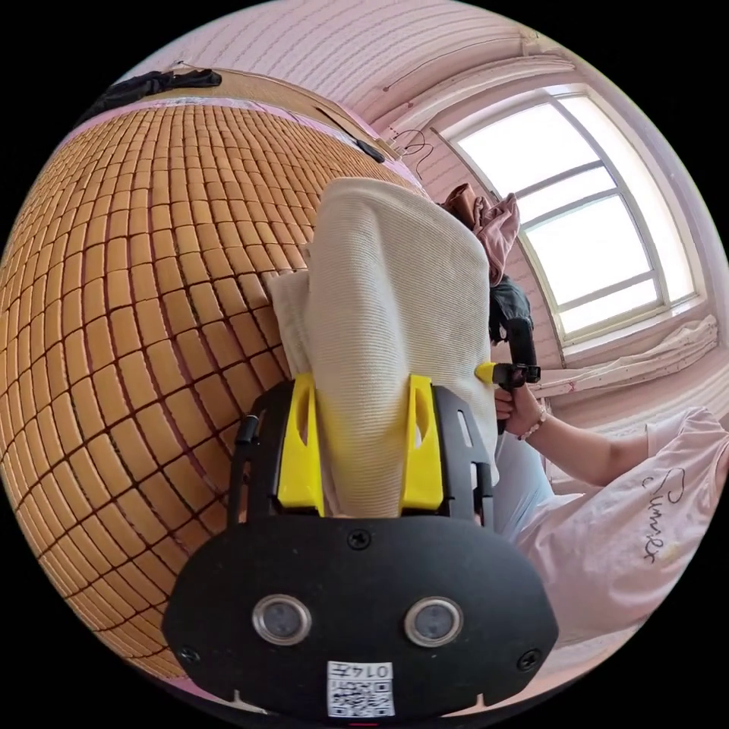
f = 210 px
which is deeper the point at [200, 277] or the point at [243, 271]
point at [243, 271]
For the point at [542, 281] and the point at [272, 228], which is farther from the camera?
point at [542, 281]
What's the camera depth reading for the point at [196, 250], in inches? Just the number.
6.9
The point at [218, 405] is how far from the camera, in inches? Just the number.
6.4
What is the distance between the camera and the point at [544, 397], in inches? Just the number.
66.4
